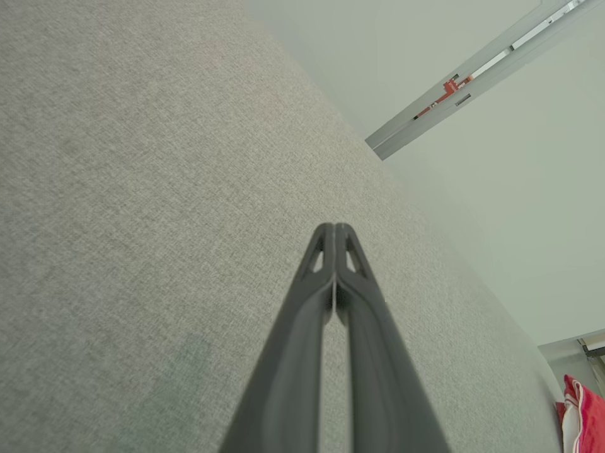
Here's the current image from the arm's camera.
[request] Quick sanity check: the spot at pixel [232, 365] more than 3in out from the camera?
[A] Yes
[B] No
[reply] A
[request] Tell me the depth offset from the spot at pixel [91, 228] to the spot at pixel [549, 419].
[A] 3.1in
[B] 10.9in
[C] 7.1in
[D] 4.7in
[reply] B
[request] For my depth test, please say which of the spot at pixel [515, 251] and the spot at pixel [127, 65] is the farther object.
[A] the spot at pixel [515, 251]
[B] the spot at pixel [127, 65]
[reply] A
[request] What is the depth value of the spot at pixel [27, 272]?
[A] 5.0in
[B] 8.7in
[C] 2.8in
[reply] A
[request] Is the spot at pixel [47, 235] more than 2.3in from where the picture was taken?
[A] No
[B] Yes
[reply] B
